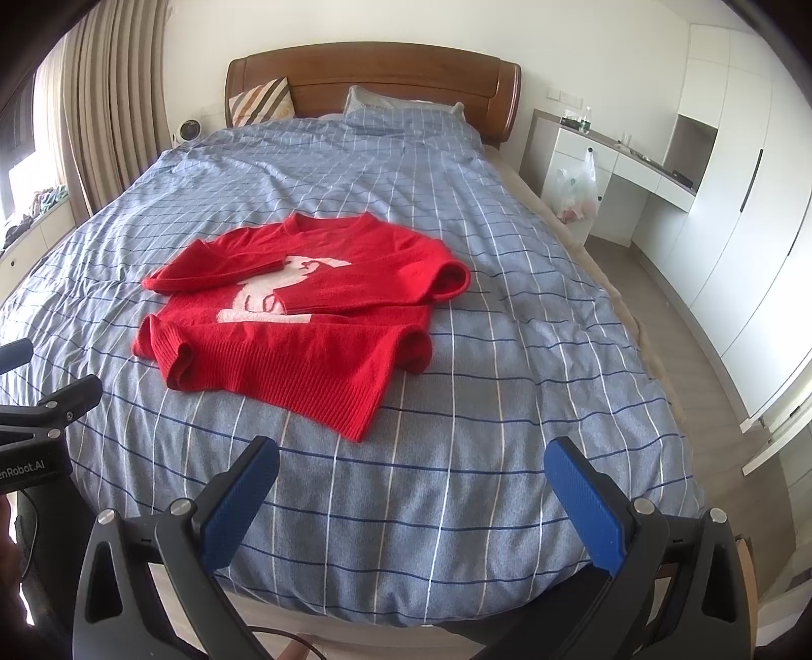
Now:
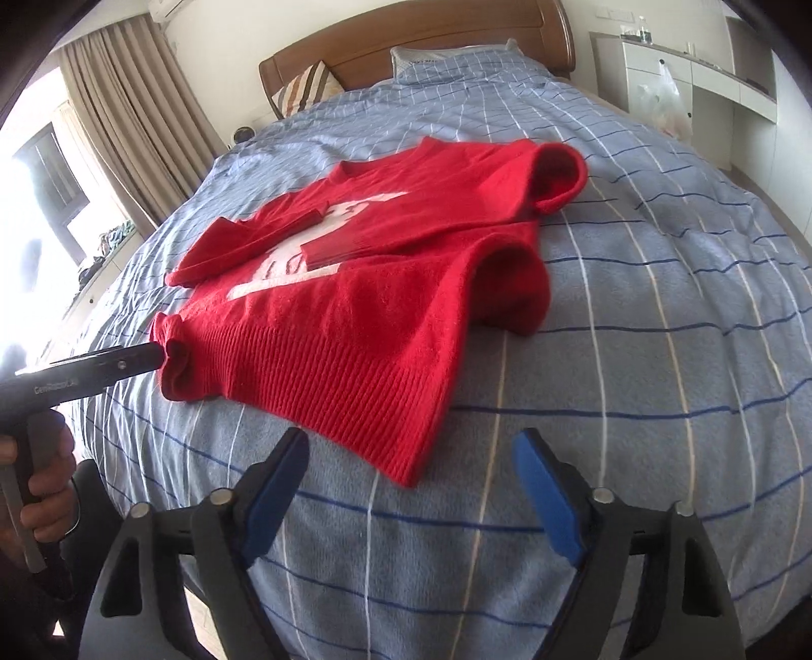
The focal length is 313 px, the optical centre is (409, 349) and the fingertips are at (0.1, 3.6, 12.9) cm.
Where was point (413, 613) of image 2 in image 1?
[357, 522]
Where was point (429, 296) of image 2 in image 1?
[369, 349]
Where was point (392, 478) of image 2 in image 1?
[348, 439]
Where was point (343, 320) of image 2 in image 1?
[320, 354]
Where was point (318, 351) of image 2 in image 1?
[303, 370]
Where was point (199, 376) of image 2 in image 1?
[204, 375]
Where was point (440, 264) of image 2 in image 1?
[376, 332]
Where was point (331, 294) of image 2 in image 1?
[312, 337]
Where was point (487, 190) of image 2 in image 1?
[404, 276]
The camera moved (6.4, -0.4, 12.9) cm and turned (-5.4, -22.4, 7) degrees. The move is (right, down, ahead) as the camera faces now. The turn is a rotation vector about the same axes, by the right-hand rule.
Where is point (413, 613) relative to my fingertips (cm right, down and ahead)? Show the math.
Match in image 1: (357, 522)
Lens distortion: too large to triangulate
Depth ≈ 10.8 cm
Right of the camera ≈ 0.2 cm
Down from the camera ≈ 12.4 cm
Offset = (right, down, depth) - fingertips = (0.2, 12.4, 10.8) - (0.1, 3.6, 12.9) = (0.1, 8.8, -2.1) cm
Between the fingers? no
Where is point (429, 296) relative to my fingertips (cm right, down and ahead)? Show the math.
Match in image 1: (369, 349)
Lens distortion: small
Corrected for the turn = (369, 349) rotated by (5.4, 22.4, -7) degrees = (492, 316)
Disparity in x = 492 - 429 = 63 px
Pixels from centre = 492 - 409 = 83 px
Depth = (focal length × move right - pixels from centre × move ahead) / disparity = (313 × 6.4 - 83 × 12.9) / 63 = (2003.2 - 1070.7) / 63 = 932.5 / 63 = 14.8 cm
Right of the camera = (x - centre x) × depth / focal length = (429 - 409) × 14.8 / 313 = 0.9 cm
Down from the camera = (y - centre y) × depth / focal length = (296 - 349) × 14.8 / 313 = -2.5 cm
Offset = (right, down, depth) - fingertips = (0.9, -2.5, 14.8) - (0.1, 3.6, 12.9) = (0.8, -6.1, 1.9) cm
Between the fingers? no
